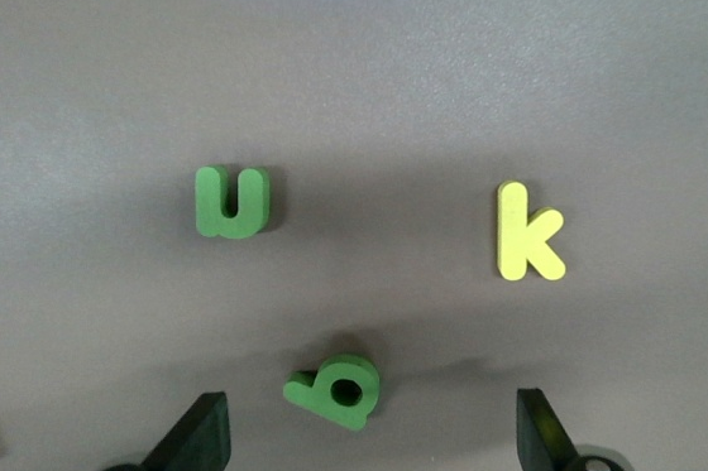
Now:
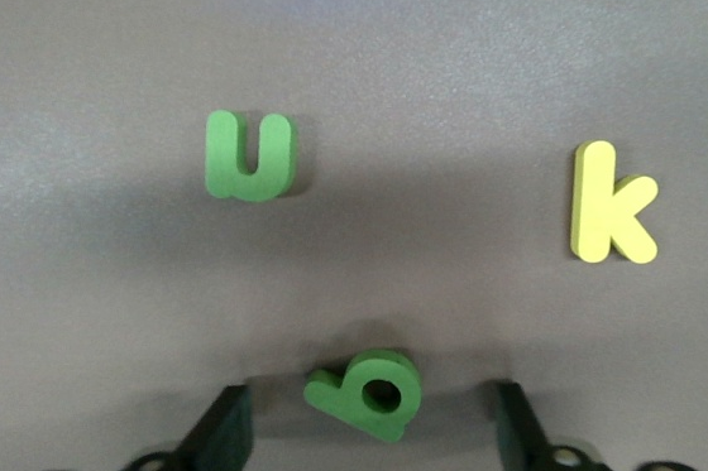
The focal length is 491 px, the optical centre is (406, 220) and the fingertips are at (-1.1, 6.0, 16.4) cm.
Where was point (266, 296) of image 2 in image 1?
[249, 312]
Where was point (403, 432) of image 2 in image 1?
[366, 420]
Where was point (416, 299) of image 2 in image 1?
[373, 312]
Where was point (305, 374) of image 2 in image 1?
[284, 375]
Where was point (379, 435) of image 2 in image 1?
[346, 423]
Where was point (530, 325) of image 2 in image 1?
[467, 330]
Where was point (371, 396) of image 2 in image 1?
[338, 393]
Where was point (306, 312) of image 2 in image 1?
[283, 325]
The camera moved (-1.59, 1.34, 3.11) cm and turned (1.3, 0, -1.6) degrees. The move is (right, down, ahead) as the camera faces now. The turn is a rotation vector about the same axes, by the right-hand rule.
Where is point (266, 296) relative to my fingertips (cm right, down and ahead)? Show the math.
Same point in image 1: (249, 312)
Lens distortion: small
With the camera's turn undone = (249, 312) rotated by (-1.3, 0, 1.6) degrees = (246, 319)
Parallax in y = 319 - 296 = 23 px
Pixels from centre = 319 - 220 = 99 px
Depth = (focal length * move down - pixels from centre * move ahead) / parallax = (491 * 1.34 - 99 * 3.11) / 23 = (657.94 - 307.89) / 23 = 350.05 / 23 = 15.2 cm
Right of the camera = (x - centre x) * depth / focal length = (266 - 406) * 15.2 / 491 = -4.3 cm
Down from the camera = (y - centre y) * depth / focal length = (296 - 220) * 15.2 / 491 = 2.4 cm
Offset = (right, down, depth) - fingertips = (-4.3, 2.4, 15.2) - (-1.1, 6.0, 16.4) = (-3.2, -3.6, -1.2) cm
Is that point where the fingertips would close? no
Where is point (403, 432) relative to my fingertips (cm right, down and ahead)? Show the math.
Same point in image 1: (366, 420)
Lens distortion: small
With the camera's turn undone = (366, 420) rotated by (-1.3, 0, 1.6) degrees = (360, 432)
Parallax in x = 360 - 403 = -43 px
Pixels from centre = 360 - 406 = -46 px
Depth = (focal length * move right - pixels from centre * move ahead) / parallax = (491 * (-1.59) - (-46) * 3.11) / (-43) = (-780.69 - (-143.06)) / (-43) = -637.63 / (-43) = 14.8 cm
Right of the camera = (x - centre x) * depth / focal length = (403 - 406) * 14.8 / 491 = -0.1 cm
Down from the camera = (y - centre y) * depth / focal length = (432 - 220) * 14.8 / 491 = 6.4 cm
Offset = (right, down, depth) - fingertips = (-0.1, 6.4, 14.8) - (-1.1, 6.0, 16.4) = (1.0, 0.4, -1.6) cm
Is that point where the fingertips would close? yes
